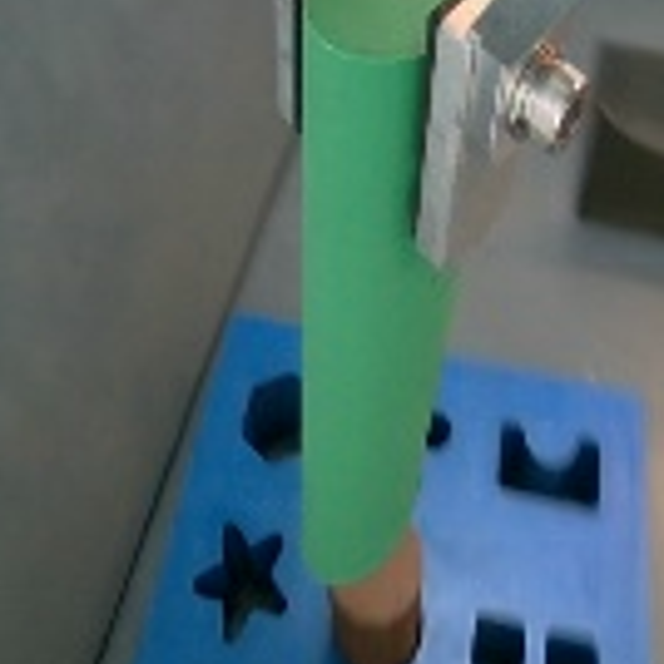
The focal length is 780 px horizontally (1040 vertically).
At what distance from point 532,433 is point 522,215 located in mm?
170

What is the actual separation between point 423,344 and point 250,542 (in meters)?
0.235

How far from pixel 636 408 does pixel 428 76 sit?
1.072 feet

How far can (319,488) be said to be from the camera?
0.704 feet

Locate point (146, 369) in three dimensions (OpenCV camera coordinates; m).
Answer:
(-0.109, 0.016, 0.458)

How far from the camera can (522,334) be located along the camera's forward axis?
0.493 m

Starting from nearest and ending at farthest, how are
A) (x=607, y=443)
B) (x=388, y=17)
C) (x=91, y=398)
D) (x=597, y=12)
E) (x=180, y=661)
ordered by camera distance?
(x=388, y=17), (x=180, y=661), (x=607, y=443), (x=91, y=398), (x=597, y=12)

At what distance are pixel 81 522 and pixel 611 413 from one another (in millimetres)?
284

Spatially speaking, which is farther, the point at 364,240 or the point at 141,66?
the point at 141,66

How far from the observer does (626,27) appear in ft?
2.050

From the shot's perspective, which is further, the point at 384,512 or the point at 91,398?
the point at 91,398

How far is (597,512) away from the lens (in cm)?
38.2

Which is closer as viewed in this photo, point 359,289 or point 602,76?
point 359,289

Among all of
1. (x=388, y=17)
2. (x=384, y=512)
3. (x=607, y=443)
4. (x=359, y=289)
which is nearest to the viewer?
(x=388, y=17)

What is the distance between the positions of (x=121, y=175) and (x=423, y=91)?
373 mm

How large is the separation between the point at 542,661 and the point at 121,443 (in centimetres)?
23.9

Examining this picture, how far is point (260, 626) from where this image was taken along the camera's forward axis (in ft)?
1.198

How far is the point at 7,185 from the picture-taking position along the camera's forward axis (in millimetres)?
415

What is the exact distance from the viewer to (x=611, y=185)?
0.509 m

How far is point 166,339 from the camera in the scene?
18.49 inches

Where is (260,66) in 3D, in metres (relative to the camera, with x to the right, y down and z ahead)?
(-0.052, -0.145, 0.563)

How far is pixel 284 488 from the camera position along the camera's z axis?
1.306 feet

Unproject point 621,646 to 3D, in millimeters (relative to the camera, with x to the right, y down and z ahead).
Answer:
(132, 107, 352)
